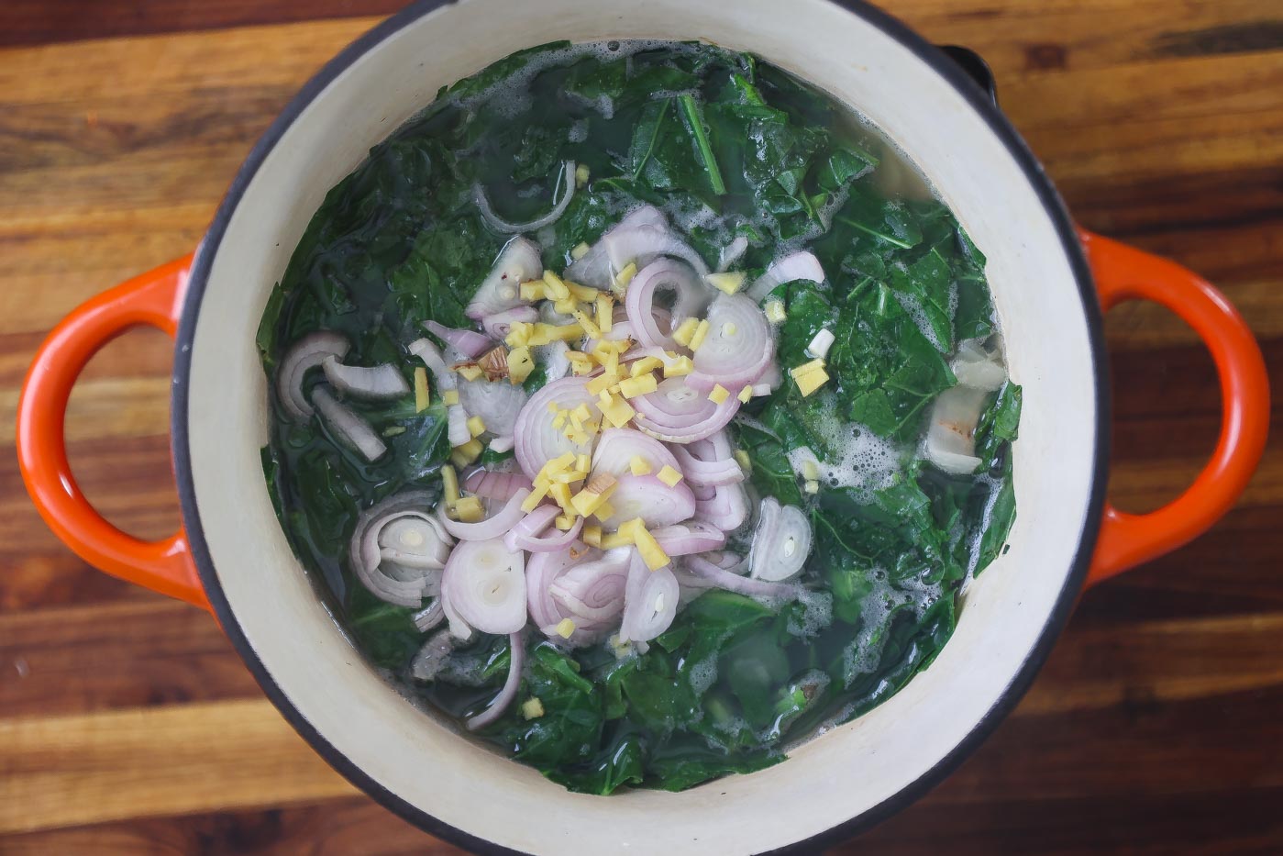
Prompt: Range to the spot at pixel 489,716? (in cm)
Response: Estimated at 38.8 centimetres.

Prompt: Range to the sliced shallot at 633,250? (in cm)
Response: Estimated at 38.9 centimetres.

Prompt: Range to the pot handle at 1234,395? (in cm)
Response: Estimated at 32.2 centimetres.

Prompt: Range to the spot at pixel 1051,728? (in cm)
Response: Estimated at 39.8 centimetres.

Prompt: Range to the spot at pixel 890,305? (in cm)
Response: Estimated at 39.0 centimetres.

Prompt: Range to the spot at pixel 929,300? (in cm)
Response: Estimated at 39.0 centimetres.

